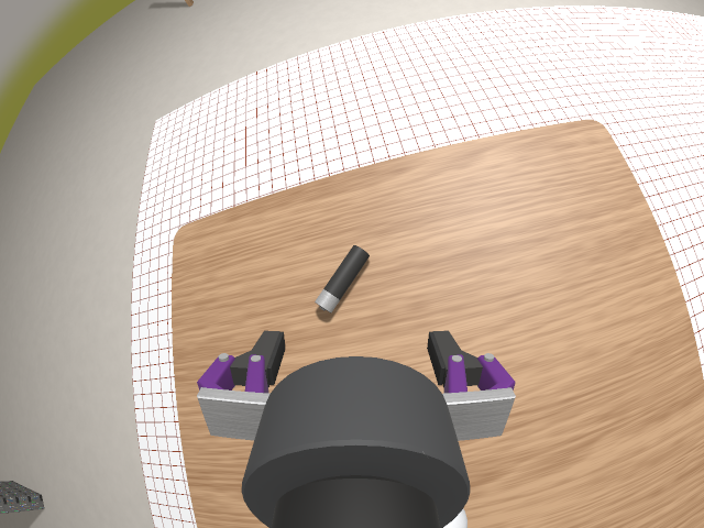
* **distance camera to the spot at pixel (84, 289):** 130.2 cm
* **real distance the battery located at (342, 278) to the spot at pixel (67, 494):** 188.9 cm
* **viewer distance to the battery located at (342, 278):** 24.1 cm
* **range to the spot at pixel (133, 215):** 134.9 cm
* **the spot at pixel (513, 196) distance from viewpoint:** 24.4 cm
